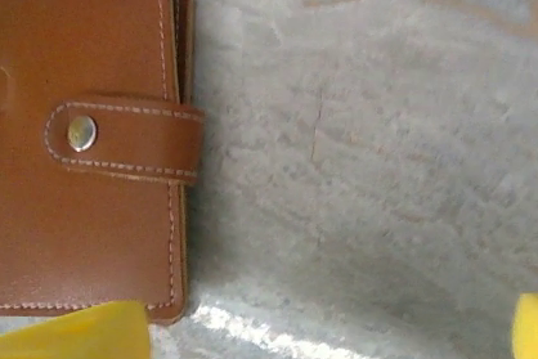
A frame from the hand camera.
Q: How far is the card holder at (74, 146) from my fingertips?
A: about 92 millimetres
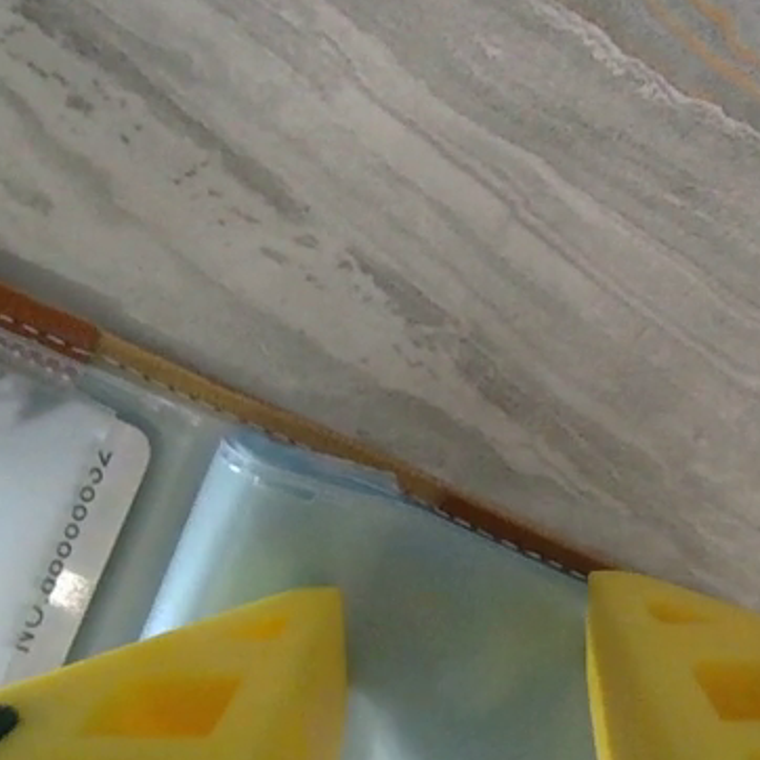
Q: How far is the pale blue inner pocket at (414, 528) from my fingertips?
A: about 13 millimetres
